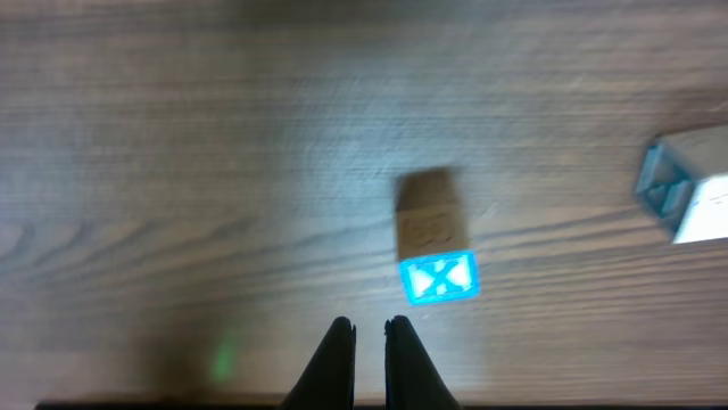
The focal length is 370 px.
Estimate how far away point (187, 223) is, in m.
0.175
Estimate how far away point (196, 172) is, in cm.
15.6
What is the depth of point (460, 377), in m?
0.265
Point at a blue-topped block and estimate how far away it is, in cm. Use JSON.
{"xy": [440, 279], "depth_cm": 14.3}
